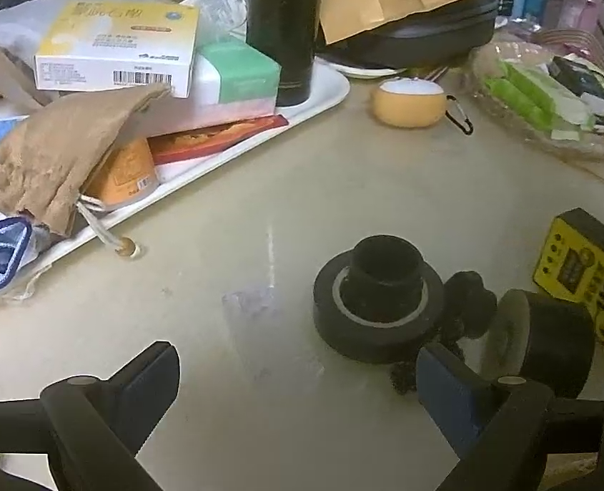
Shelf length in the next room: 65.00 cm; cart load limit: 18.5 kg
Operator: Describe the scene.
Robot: A pale tabletop is cluttered with everyday items, including boxes and a brown pouch on a white tray at the upper left. Black round objects and a yellow and black item sit toward the right, with a small orange and white case farther back. Two dark gripper jaws reach in from the bottom corners.
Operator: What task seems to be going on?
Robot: Possibly reaching for something on the table
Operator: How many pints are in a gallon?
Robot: 8 pints
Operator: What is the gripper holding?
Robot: The gripper isn't holding anything; its jaws are open.
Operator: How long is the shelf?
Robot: 65.00 cm
Operator: I want to know how far the orange round case at (410, 101) is from the white tray at (332, 91). Round it.
Robot: 8 cm.
